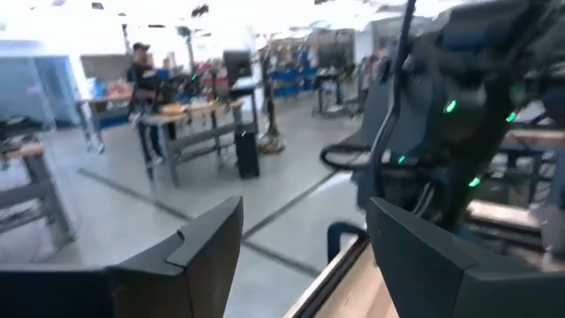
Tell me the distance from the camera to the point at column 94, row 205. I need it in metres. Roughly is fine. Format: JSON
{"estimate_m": 3.0}

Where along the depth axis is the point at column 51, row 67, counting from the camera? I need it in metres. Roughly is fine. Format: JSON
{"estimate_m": 4.3}

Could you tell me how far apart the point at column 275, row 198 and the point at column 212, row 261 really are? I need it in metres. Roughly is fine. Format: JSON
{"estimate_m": 2.9}

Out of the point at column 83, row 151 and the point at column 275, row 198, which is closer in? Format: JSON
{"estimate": "point at column 275, row 198"}

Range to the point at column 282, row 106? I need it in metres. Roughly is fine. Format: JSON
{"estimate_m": 5.5}

